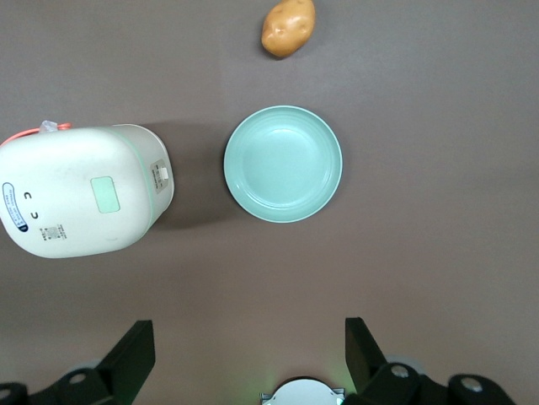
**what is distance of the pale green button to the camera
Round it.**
15 inches.

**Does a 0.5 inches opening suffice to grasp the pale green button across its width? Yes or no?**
No.

